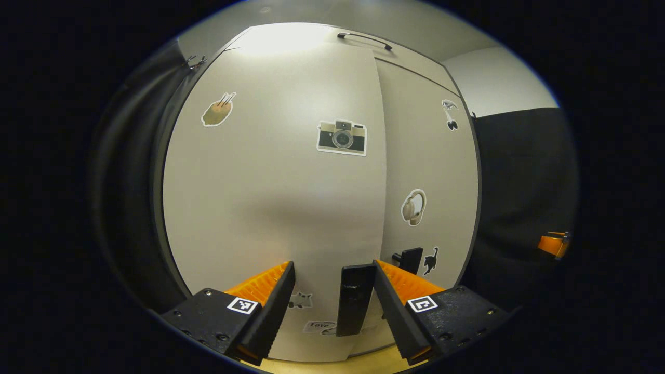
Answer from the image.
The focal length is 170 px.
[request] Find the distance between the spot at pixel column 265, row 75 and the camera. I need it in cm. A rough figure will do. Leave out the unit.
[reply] 13
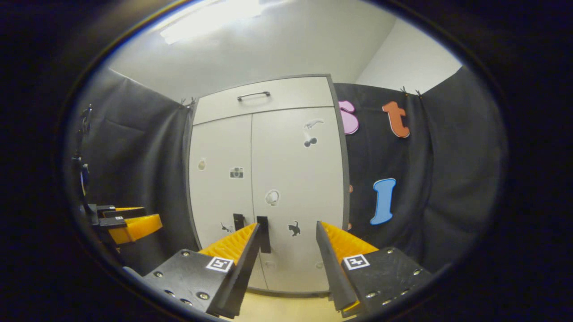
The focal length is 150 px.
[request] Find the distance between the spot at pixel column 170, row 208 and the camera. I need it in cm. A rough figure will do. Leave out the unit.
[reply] 57
